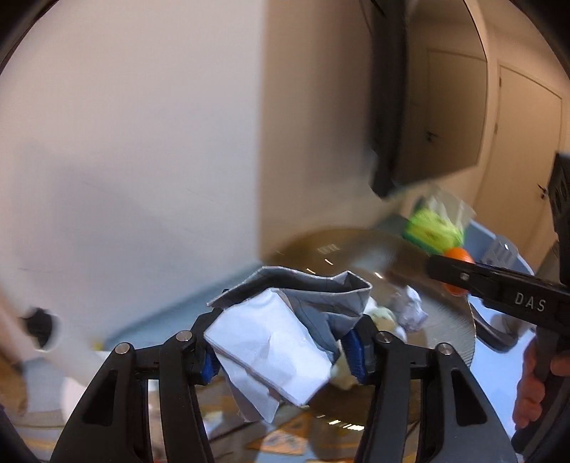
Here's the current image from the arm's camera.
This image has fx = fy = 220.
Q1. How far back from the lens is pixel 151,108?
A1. 13.6 cm

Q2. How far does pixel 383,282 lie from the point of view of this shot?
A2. 32.2 cm

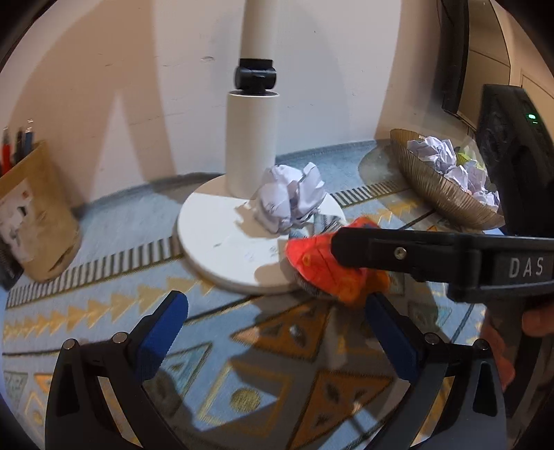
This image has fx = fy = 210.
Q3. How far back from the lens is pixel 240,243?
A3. 16.3 cm

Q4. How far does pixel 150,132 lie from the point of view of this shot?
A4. 18.3 cm

